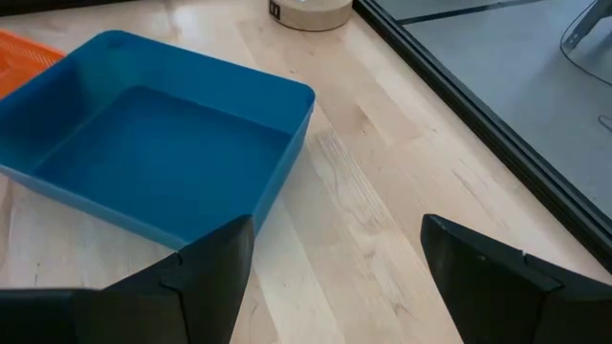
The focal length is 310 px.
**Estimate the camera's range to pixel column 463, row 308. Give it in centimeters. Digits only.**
8.3

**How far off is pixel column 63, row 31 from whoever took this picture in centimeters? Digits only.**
44.1

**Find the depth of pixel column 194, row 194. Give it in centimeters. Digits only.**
30.4

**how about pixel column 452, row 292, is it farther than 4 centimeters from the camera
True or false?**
true

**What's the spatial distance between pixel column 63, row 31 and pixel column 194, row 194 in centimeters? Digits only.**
35.7

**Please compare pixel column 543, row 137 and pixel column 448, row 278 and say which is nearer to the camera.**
pixel column 448, row 278

